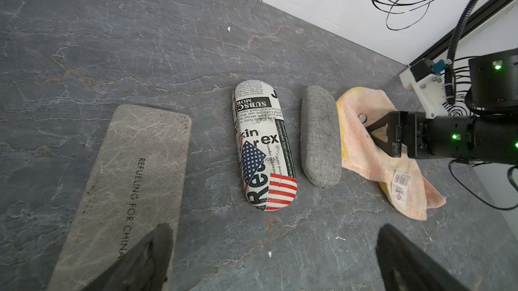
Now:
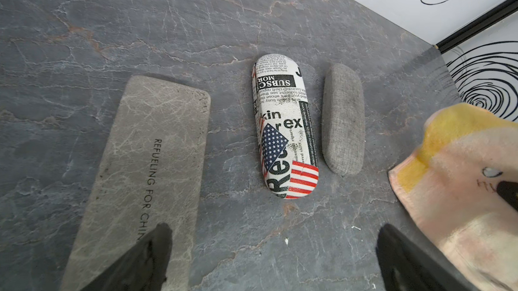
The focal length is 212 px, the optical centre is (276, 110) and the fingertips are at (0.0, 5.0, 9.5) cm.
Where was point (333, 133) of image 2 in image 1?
[310, 147]
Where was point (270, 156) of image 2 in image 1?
[249, 170]
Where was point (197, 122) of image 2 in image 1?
[178, 142]
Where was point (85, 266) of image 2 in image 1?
[69, 276]
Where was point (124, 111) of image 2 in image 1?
[111, 135]
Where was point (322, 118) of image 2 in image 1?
[300, 135]
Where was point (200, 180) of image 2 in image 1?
[181, 193]
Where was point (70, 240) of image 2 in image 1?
[55, 257]
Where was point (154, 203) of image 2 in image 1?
[137, 215]
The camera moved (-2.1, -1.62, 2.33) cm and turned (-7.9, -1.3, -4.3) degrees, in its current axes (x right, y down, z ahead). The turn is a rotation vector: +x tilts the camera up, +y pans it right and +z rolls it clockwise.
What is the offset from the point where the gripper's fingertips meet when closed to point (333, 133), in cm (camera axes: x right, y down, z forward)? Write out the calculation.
Match in image 1: (310, 147)
Lens distortion: small
Without the rotation = (310, 147) rotated by (7.9, 1.3, 4.3) degrees = (313, 120)
Disparity in x = 313 − 333 = -20 px
Pixels from centre = 313 − 276 = 37 px
Depth = (focal length × move right − pixels from centre × move ahead) ÷ disparity = (212 × (-2.1) − 37 × 2.33) ÷ (-20) = (-445.2 − 86.21) ÷ (-20) = -531.41 ÷ (-20) = 26.6 cm
Right of the camera ≈ 7.2 cm
Down from the camera ≈ 2.6 cm
From the fingertips = (right, down, depth) − fingertips = (7.2, 2.6, 26.6) − (0.0, 5.0, 9.5) = (7.2, -2.4, 17.1) cm
Between the fingers? no
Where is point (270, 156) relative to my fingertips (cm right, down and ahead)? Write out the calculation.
Match in image 1: (249, 170)
Lens distortion: small
Without the rotation = (249, 170) rotated by (7.9, 1.3, 4.3) degrees = (251, 137)
Disparity in x = 251 − 270 = -19 px
Pixels from centre = 251 − 276 = -25 px
Depth = (focal length × move right − pixels from centre × move ahead) ÷ disparity = (212 × (-2.1) − (-25) × 2.33) ÷ (-19) = (-445.2 − (-58.25)) ÷ (-19) = -386.95 ÷ (-19) = 20.4 cm
Right of the camera ≈ -0.5 cm
Down from the camera ≈ 4.1 cm
From the fingertips = (right, down, depth) − fingertips = (-0.5, 4.1, 20.4) − (0.0, 5.0, 9.5) = (-0.5, -0.9, 10.9) cm
Between the fingers? no
